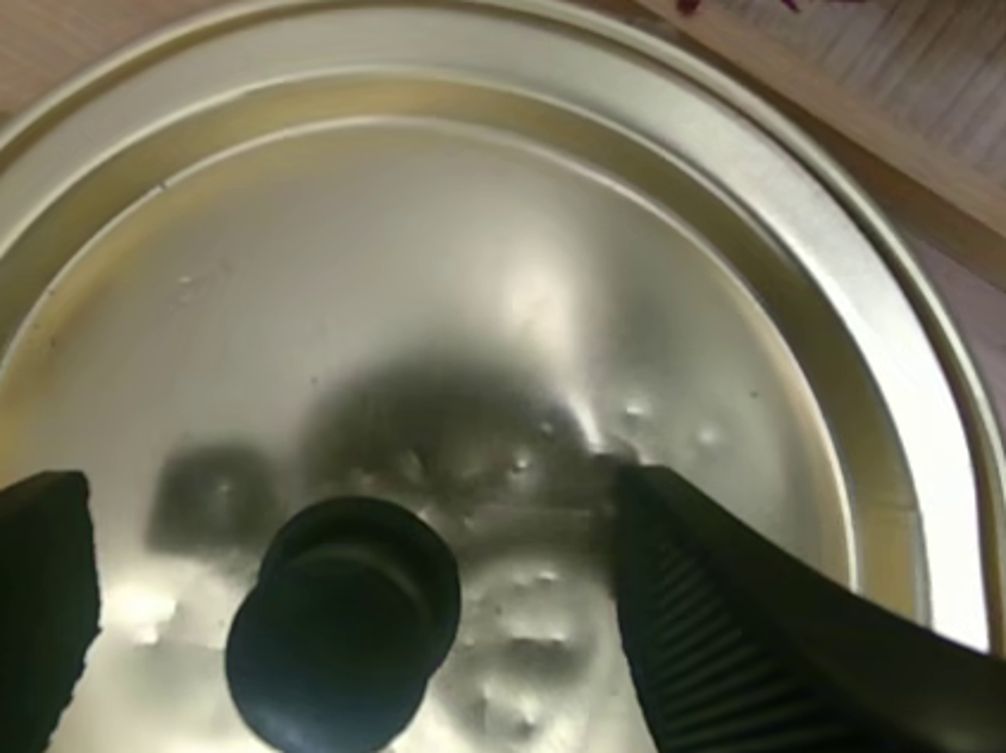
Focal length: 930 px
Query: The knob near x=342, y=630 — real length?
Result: About 3.4 centimeters.
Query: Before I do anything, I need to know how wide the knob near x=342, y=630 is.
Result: About 2.3 centimeters.
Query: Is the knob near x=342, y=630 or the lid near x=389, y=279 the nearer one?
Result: The knob.
